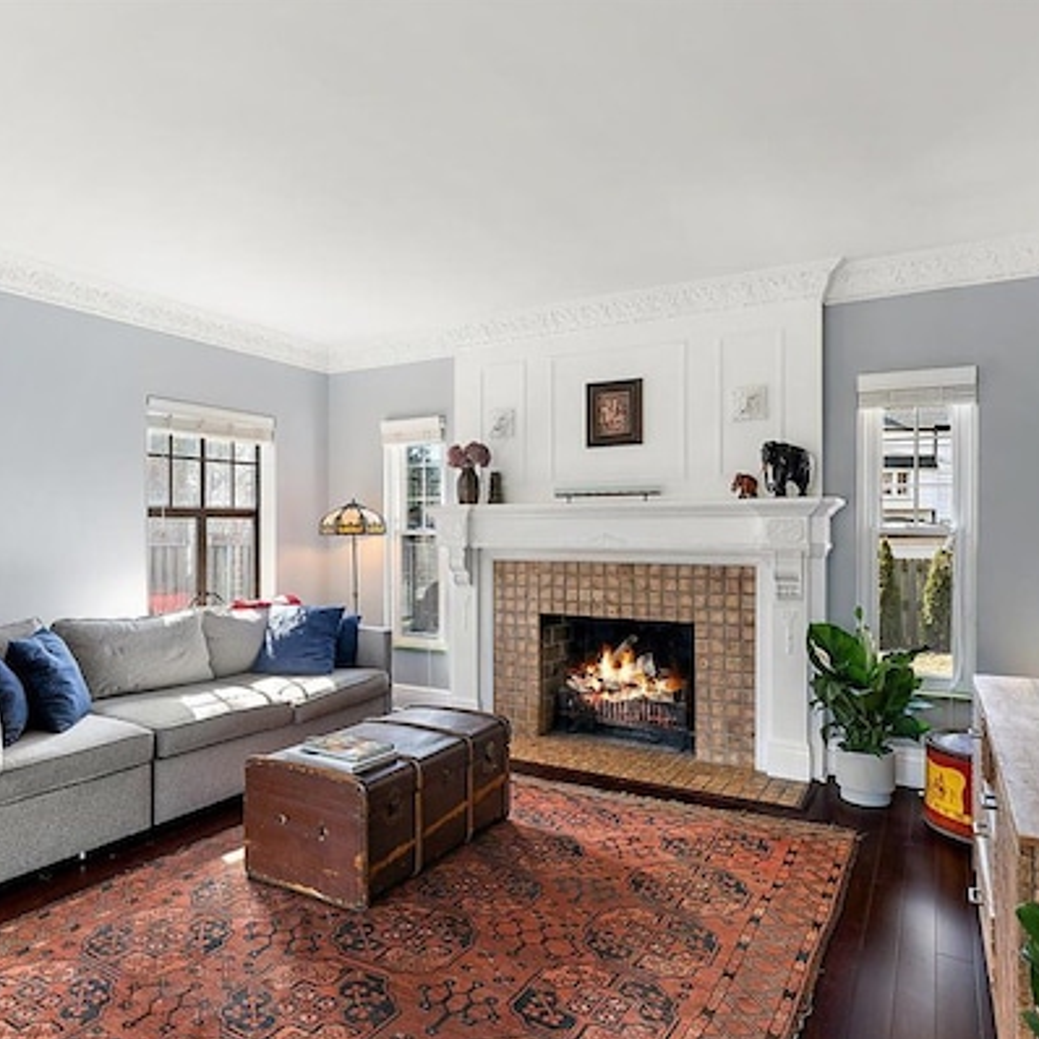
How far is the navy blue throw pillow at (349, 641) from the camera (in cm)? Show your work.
Edges: (349, 614), (345, 668)
Actual span ≈ 31.7 cm
Span in the image = sqrt((349 - 345)^2 + (668 - 614)^2) = 54 px
Focal length ≈ 810 px
Depth = focal length * actual span / span in the image = 810 * 31.7 / 54 = 475.5 cm
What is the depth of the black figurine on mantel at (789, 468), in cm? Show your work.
Edges: (783, 441), (783, 497)
Actual span ≈ 28.9 cm
Span in the image = 497 - 441 = 56 px
Depth = focal length * actual span / span in the image = 810 * 28.9 / 56 = 418.0 cm
